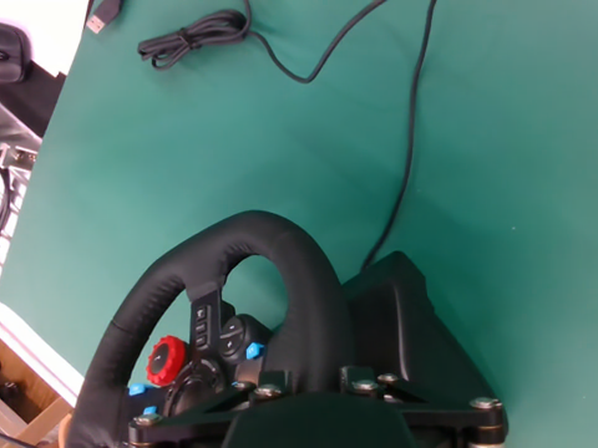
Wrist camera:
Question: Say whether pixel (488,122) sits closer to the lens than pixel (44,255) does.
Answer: Yes.

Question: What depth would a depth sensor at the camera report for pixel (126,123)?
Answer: 21.1 inches.

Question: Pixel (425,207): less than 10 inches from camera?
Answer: No.

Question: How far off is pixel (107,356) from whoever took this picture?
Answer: 16.3 inches.

